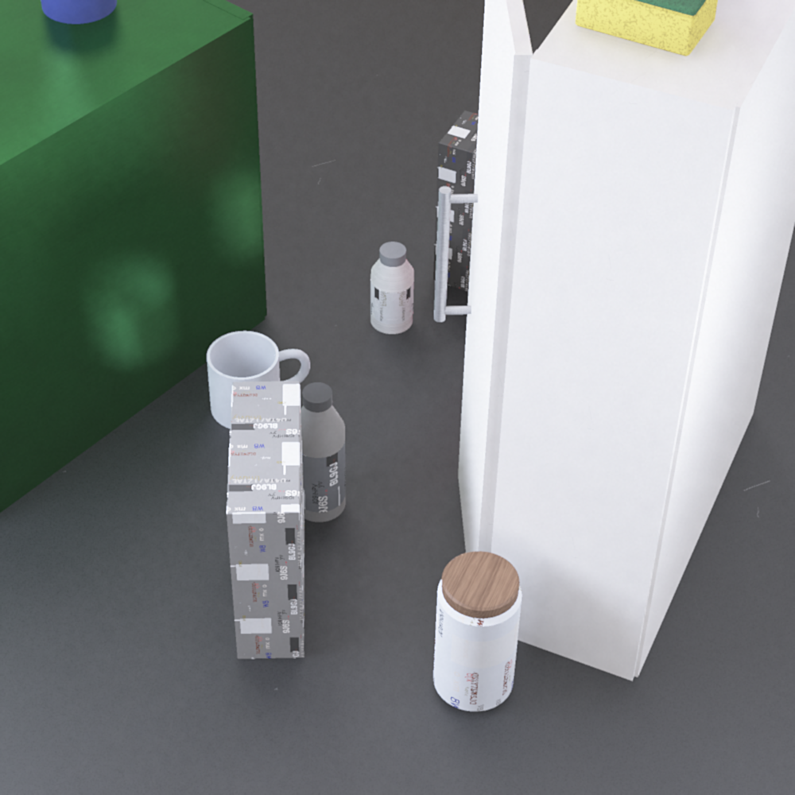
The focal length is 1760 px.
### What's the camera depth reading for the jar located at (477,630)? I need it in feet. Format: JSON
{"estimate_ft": 5.2}

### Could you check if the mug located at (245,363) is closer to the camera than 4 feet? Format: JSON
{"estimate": false}

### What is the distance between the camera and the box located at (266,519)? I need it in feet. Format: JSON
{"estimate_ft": 5.2}

